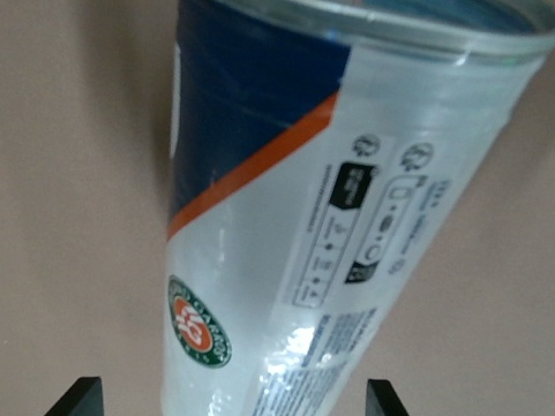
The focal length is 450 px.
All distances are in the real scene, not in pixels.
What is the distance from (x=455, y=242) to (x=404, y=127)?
0.122 m

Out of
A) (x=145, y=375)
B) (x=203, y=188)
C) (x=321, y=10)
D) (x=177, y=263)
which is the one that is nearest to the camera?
(x=321, y=10)

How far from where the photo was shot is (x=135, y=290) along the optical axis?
0.217 m

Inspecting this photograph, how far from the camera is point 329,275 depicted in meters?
0.094

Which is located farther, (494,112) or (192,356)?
(192,356)

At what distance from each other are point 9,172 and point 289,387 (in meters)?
0.141

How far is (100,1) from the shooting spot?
0.445ft

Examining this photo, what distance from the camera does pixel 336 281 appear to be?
3.75 inches

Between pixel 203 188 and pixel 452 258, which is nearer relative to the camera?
pixel 203 188

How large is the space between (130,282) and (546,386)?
0.728ft

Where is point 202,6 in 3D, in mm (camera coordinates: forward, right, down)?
(72, -12, -32)

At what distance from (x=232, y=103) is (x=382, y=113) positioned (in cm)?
2.5

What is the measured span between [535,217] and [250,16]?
0.481 ft

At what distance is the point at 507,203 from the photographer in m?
0.166

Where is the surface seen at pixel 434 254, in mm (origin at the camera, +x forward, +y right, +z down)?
(184, 64, 19)

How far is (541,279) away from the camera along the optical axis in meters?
0.188

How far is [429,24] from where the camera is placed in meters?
0.064

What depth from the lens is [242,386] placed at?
127mm

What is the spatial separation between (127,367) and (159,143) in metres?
0.162

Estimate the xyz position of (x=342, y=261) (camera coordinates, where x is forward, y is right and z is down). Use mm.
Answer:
(91, 13, 11)

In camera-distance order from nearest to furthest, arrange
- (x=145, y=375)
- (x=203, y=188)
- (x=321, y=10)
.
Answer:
(x=321, y=10)
(x=203, y=188)
(x=145, y=375)

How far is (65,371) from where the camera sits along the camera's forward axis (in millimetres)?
274

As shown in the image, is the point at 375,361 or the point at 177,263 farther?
the point at 375,361
